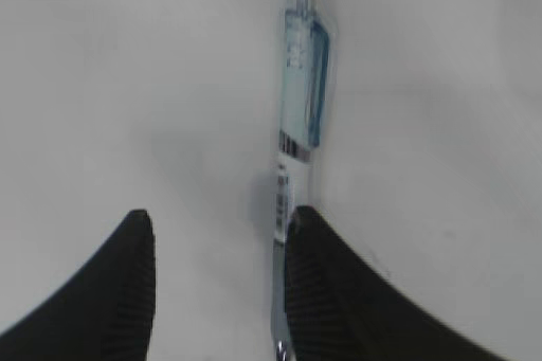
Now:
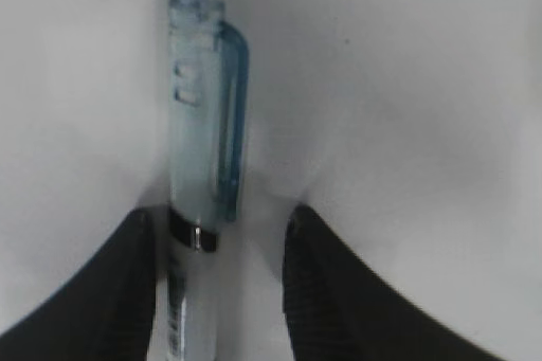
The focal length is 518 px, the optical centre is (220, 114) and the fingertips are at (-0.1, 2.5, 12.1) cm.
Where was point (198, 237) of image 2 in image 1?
[298, 151]
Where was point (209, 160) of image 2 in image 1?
[305, 103]
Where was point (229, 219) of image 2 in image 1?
[315, 144]
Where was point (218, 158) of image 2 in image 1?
[310, 104]
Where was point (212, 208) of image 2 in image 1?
[306, 134]
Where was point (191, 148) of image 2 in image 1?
[295, 95]
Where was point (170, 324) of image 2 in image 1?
[278, 210]
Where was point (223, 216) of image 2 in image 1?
[312, 141]
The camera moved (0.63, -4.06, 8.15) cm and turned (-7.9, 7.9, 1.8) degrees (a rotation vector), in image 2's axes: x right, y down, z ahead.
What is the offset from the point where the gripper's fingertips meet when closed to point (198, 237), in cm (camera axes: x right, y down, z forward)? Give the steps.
Same point in image 1: (298, 151)
Lens distortion: small
Corrected for the turn = (298, 151) rotated by (7.9, -7.9, -1.8) degrees = (226, 78)
Parallax in y = 78 − 237 = -159 px
Pixels from centre = 78 − 114 = -36 px
Depth = (focal length × move down − pixels from centre × move ahead) ÷ parallax = (518 × (-4.06) − (-36) × 8.15) ÷ (-159) = (-2103.08 − (-293.4)) ÷ (-159) = -1809.68 ÷ (-159) = 11.4 cm
Right of the camera = (x − centre x) × depth ÷ focal length = (198 − 220) × 11.4 ÷ 518 = -0.5 cm
Down from the camera = (y − centre y) × depth ÷ focal length = (237 − 114) × 11.4 ÷ 518 = 2.7 cm
Offset = (right, down, depth) − fingertips = (-0.5, 2.7, 11.4) − (-0.1, 2.5, 12.1) = (-0.4, 0.2, -0.7) cm
If I closed now, would that point be between the fingertips? yes
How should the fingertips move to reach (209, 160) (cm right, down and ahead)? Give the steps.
Same point in image 1: (305, 103)
Lens distortion: small
Corrected for the turn = (305, 103) rotated by (7.9, -7.9, -1.8) degrees = (232, 30)
Parallax in y = 30 − 160 = -130 px
Pixels from centre = 30 − 114 = -84 px
Depth = (focal length × move down − pixels from centre × move ahead) ÷ parallax = (518 × (-4.06) − (-84) × 8.15) ÷ (-130) = (-2103.08 − (-684.6)) ÷ (-130) = -1418.48 ÷ (-130) = 10.9 cm
Right of the camera = (x − centre x) × depth ÷ focal length = (209 − 220) × 10.9 ÷ 518 = -0.2 cm
Down from the camera = (y − centre y) × depth ÷ focal length = (160 − 114) × 10.9 ÷ 518 = 1.0 cm
Offset = (right, down, depth) − fingertips = (-0.2, 1.0, 10.9) − (-0.1, 2.5, 12.1) = (-0.1, -1.5, -1.2) cm
If I closed now, would that point be between the fingertips? no
